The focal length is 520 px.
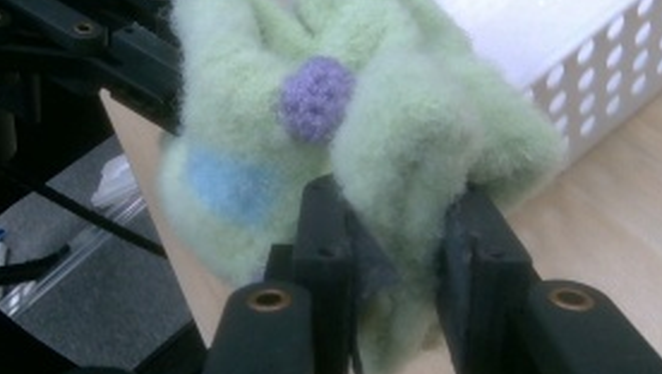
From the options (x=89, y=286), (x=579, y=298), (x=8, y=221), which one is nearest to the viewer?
(x=579, y=298)

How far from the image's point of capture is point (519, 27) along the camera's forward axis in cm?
30.2

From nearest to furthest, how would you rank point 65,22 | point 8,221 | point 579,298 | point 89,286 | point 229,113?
point 579,298
point 229,113
point 65,22
point 89,286
point 8,221

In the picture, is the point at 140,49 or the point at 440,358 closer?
the point at 140,49

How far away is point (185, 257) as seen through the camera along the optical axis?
0.317 m

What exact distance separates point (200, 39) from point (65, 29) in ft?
0.245

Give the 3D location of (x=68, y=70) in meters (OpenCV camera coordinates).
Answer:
(-0.081, -0.036, 0.161)

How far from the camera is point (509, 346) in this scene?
0.241 feet

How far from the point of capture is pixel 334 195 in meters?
0.089

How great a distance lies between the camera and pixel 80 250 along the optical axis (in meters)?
1.386

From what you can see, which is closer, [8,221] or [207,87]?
[207,87]

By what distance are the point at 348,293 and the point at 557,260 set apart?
176 millimetres

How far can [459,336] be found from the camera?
0.253 ft

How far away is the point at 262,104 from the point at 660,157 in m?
0.205

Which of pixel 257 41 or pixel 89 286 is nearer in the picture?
pixel 257 41

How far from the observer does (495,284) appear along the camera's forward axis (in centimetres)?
7.2

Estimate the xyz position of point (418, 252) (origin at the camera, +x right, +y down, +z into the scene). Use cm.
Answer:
(1.5, 1.1, 8.8)

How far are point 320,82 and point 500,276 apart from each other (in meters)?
0.044

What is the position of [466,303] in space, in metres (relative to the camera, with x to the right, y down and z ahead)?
(0.019, 0.017, 0.074)

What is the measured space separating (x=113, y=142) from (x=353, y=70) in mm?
1583

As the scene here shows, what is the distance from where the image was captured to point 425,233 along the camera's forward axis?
8.7cm

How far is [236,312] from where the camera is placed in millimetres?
66
